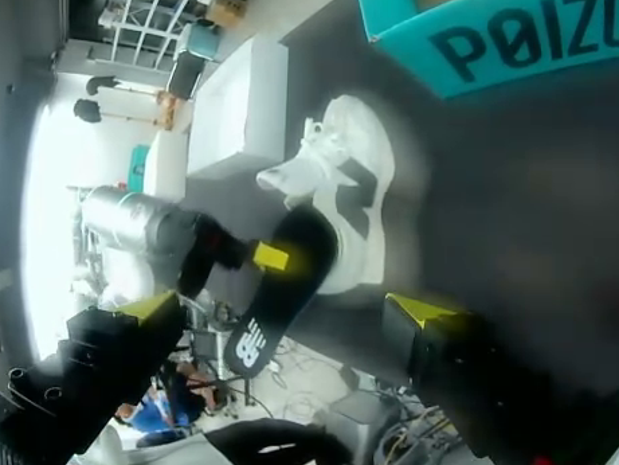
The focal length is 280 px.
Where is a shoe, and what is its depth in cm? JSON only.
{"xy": [343, 165], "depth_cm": 36.2}
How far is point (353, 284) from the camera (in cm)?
35.3
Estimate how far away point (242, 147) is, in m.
0.540
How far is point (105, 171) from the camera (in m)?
3.880
